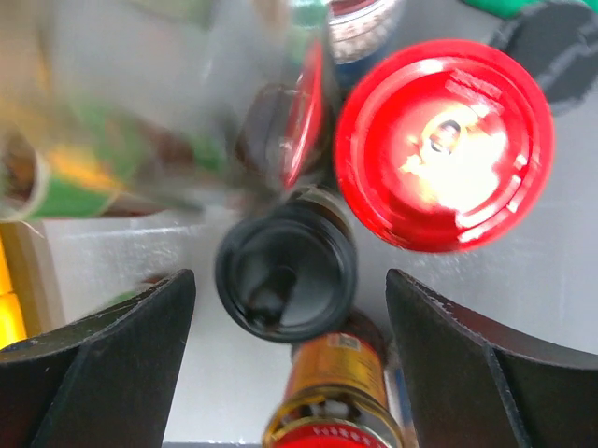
Query: how far is the hand from the black cap @ 287,263 at the finger tips
[millimeters] Use a full sentence.
Result: The black cap @ 287,263 is located 5 mm from the end effector's fingertips.
Query: Estimate how much forward motion is left before the fingertips draw level with the larger red lid @ 445,144. [millimeters] Use a full sentence.
Result: In the gripper's forward direction, the gap from the tips to the larger red lid @ 445,144 measures 11 mm.
Query: The larger red lid @ 445,144 sits on which side of the fingers, left or right? Use a full sentence.
Result: To bring the tool in line with the larger red lid @ 445,144, nudge it right.
